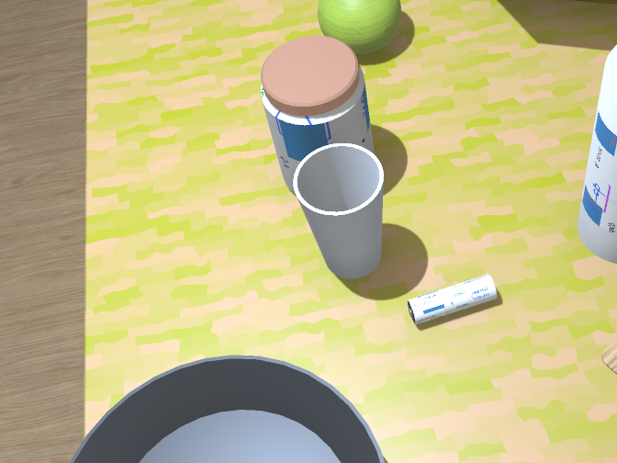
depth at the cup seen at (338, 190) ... 74 cm.
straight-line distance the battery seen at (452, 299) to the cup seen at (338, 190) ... 13 cm.
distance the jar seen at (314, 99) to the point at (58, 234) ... 104 cm.
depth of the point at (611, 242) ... 71 cm.
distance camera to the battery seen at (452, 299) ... 71 cm.
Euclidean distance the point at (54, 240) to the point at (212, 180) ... 87 cm.
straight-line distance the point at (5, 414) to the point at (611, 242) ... 107 cm.
